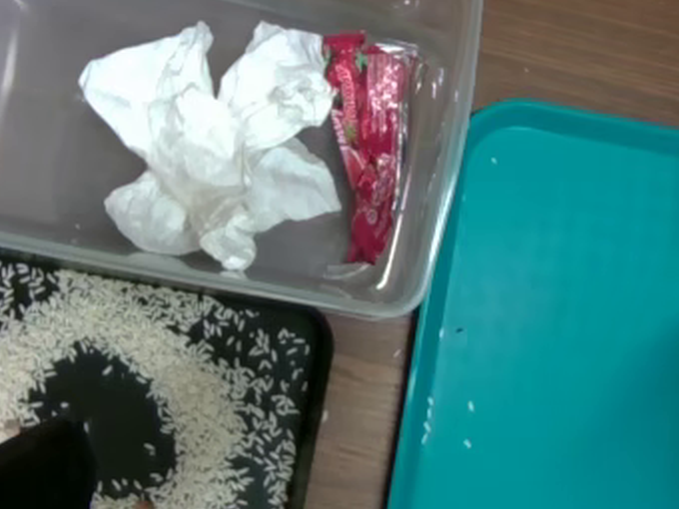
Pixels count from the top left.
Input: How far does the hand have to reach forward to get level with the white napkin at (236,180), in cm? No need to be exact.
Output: The white napkin at (236,180): 27 cm.
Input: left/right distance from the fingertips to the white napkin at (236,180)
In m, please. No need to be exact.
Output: My estimate is 0.09 m left.
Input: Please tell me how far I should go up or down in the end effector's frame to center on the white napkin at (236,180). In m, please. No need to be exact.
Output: It's 0.07 m down in the gripper's frame.
